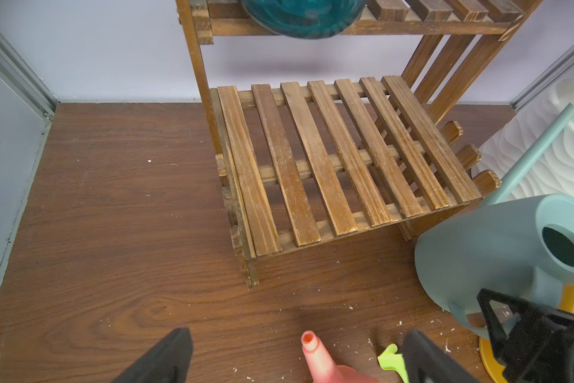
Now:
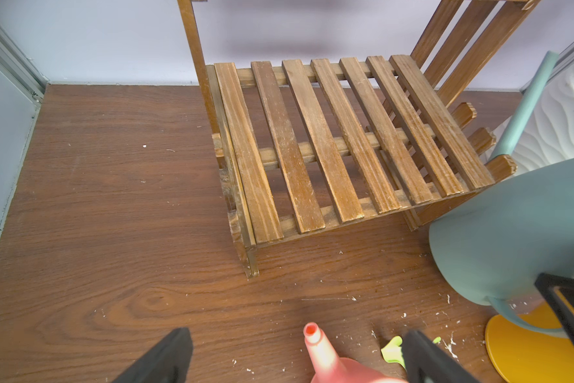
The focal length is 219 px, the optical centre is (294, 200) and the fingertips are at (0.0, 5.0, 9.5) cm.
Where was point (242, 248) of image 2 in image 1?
[243, 260]
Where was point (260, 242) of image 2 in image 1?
[260, 255]
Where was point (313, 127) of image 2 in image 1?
[309, 145]
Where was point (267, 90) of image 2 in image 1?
[266, 112]
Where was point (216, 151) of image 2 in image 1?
[219, 170]
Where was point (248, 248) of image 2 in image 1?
[248, 261]
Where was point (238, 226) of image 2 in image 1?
[239, 240]
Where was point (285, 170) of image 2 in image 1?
[284, 187]
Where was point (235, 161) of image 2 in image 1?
[236, 179]
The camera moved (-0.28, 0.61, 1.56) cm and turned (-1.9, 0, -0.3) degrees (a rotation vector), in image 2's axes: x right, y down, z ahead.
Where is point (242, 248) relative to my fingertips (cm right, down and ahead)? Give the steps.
Match in image 1: (243, 260)
Lens distortion: small
Corrected for the turn = (243, 260) rotated by (1.9, 0, 0.3) degrees = (243, 252)
Shift in y = 252 - 248 = 4 px, too small to triangulate
Estimated depth ~ 18.9 cm
Right of the camera ~ -4.5 cm
Down from the camera ~ 3.8 cm
From the fingertips = (right, down, depth) - fingertips = (-4.5, 3.8, 18.9) - (0.0, 5.0, 9.5) = (-4.5, -1.2, 9.4) cm
Would the fingertips close on that exact spot? no
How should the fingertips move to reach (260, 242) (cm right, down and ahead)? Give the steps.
Match in image 1: (260, 255)
Lens distortion: small
Corrected for the turn = (260, 255) rotated by (1.9, 0, 0.3) degrees = (260, 247)
Shift in y = 247 - 242 = 5 px, too small to triangulate
Estimated depth ~ 18.5 cm
Right of the camera ~ -2.8 cm
Down from the camera ~ 3.3 cm
From the fingertips = (right, down, depth) - fingertips = (-2.8, 3.3, 18.5) - (0.0, 5.0, 9.5) = (-2.8, -1.7, 9.0) cm
Would the fingertips close on that exact spot? no
